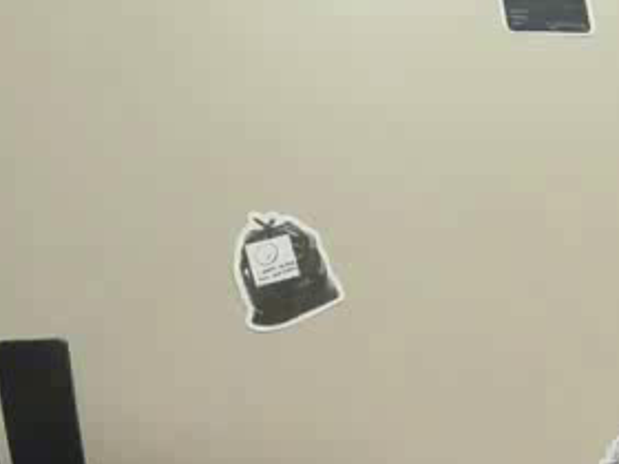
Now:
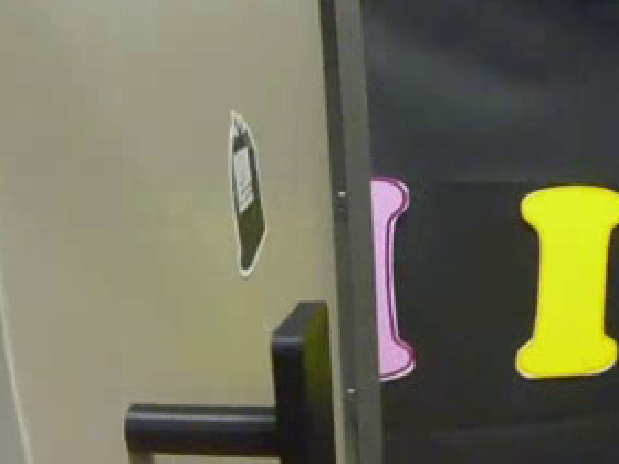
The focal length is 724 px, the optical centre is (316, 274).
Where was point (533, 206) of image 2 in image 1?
hidden
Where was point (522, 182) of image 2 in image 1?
hidden
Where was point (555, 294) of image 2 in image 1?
out of view
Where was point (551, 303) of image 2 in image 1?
out of view
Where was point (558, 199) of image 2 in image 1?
out of view
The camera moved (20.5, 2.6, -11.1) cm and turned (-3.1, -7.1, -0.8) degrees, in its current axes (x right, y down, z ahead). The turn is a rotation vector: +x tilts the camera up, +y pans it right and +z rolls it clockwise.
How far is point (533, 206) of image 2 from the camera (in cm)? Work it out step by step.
In image 1: hidden, so can't triangulate
Depth ≈ 94.0 cm
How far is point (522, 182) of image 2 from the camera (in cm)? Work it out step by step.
In image 1: hidden, so can't triangulate
Depth ≈ 93.6 cm
